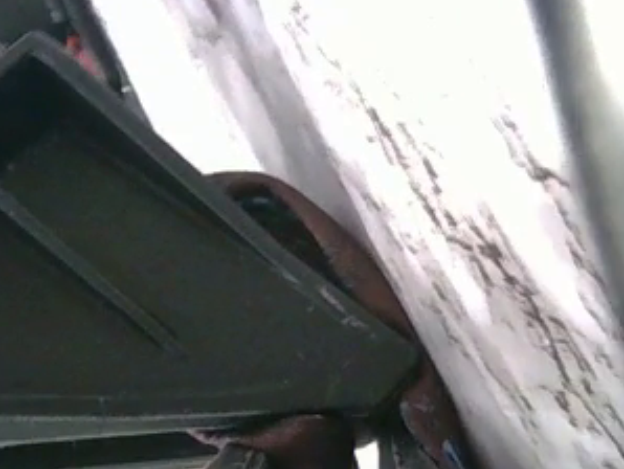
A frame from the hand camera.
The actual distance between the point at (x=608, y=57) and the point at (x=566, y=109) is close to 0.3 inches.
From the viewpoint of this photo, the point at (x=566, y=109) is 2.7 inches away.
The depth of the point at (x=199, y=352) is 5.1 inches.
The real-world distance between the point at (x=511, y=327) and the point at (x=371, y=384) is approximately 1.4 inches.
The point at (x=608, y=57) sits 2.4 inches from the camera.
The depth of the point at (x=530, y=333) is 3.7 inches.
The distance from the point at (x=530, y=333) to the point at (x=323, y=9) is 2.1 inches.
